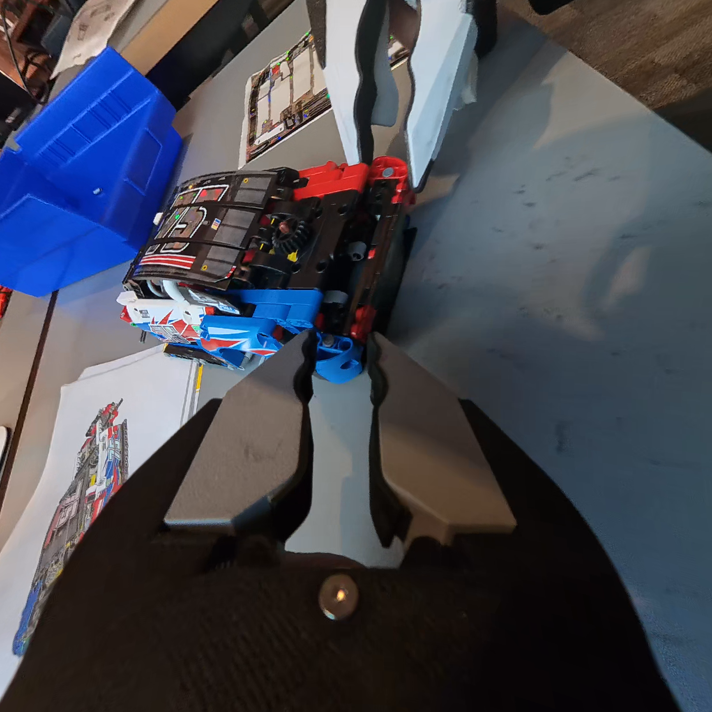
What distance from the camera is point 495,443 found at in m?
0.082

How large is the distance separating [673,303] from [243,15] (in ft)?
1.986

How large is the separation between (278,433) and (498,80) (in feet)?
0.868

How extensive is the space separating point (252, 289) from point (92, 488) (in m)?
0.222

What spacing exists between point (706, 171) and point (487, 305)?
0.099 metres

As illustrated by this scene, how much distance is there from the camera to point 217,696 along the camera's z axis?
1.52 inches

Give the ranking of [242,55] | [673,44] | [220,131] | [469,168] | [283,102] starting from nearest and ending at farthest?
[469,168] → [283,102] → [220,131] → [242,55] → [673,44]

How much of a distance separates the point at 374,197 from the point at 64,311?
0.462 metres

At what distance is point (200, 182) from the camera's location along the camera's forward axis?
0.668 ft

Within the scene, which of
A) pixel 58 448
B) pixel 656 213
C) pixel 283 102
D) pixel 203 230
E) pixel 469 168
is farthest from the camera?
pixel 283 102

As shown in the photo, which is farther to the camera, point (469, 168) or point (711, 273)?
point (469, 168)

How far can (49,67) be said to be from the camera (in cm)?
69.7

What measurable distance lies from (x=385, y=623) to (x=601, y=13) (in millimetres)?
1670

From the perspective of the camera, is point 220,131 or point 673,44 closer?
point 220,131

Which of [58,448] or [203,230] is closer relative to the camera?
[203,230]

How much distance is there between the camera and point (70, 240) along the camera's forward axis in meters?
0.343

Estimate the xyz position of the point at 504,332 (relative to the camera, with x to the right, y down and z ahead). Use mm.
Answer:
(69, -11, 160)

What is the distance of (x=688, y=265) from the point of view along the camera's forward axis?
0.138 meters

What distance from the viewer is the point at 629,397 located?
13.0 centimetres

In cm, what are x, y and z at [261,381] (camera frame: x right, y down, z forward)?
(-2.9, 0.8, 9.9)

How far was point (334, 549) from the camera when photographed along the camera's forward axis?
15.6 centimetres

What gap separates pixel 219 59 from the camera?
1.586 ft

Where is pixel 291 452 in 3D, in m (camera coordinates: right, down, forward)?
(-0.016, 0.023, 0.077)
